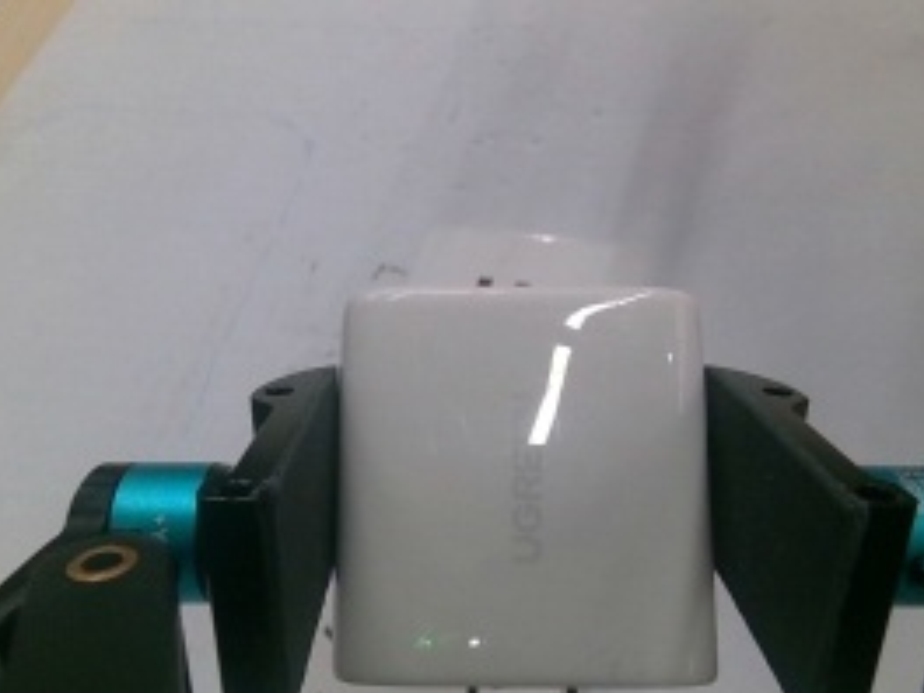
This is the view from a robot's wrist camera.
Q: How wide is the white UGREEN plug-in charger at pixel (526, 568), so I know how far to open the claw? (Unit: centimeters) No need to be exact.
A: 5
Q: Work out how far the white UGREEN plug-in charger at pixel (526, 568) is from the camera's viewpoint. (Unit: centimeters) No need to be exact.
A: 9
